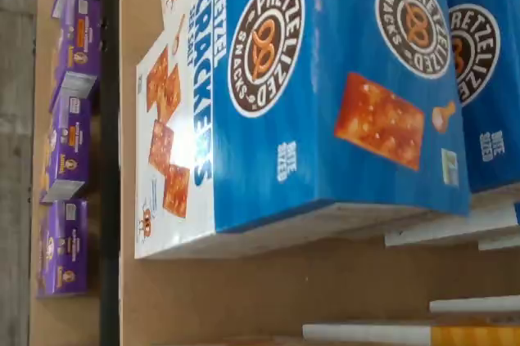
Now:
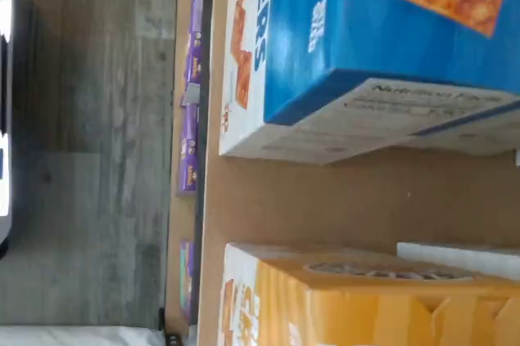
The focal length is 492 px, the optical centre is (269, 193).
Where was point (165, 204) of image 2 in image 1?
[22, 310]
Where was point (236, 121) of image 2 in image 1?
[163, 227]
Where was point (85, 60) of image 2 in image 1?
out of view
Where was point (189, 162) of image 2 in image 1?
[59, 262]
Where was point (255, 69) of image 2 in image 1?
[197, 184]
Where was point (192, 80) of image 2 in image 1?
[59, 177]
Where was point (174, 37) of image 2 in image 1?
[32, 132]
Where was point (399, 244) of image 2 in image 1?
[305, 326]
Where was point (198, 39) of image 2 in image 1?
[65, 136]
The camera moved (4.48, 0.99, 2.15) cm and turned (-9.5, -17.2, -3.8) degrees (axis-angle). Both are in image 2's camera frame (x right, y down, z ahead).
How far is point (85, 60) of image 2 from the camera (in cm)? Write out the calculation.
Same point in image 1: out of view, so can't triangulate
Depth ≈ 100.3 cm
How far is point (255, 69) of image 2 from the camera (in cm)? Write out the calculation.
Same point in image 1: (197, 184)
Lens distortion: small
Without the rotation = (197, 184) rotated by (9.5, 17.2, 3.8) degrees = (350, 101)
Disparity in x = 350 − 255 = 95 px
Pixels from centre = 350 − 269 = 81 px
Depth = (focal length × move right − pixels from centre × move ahead) ÷ disparity = (492 × 4.48 − 81 × 2.15) ÷ 95 = (2204.16 − 174.15) ÷ 95 = 2030.01 ÷ 95 = 21.4 cm
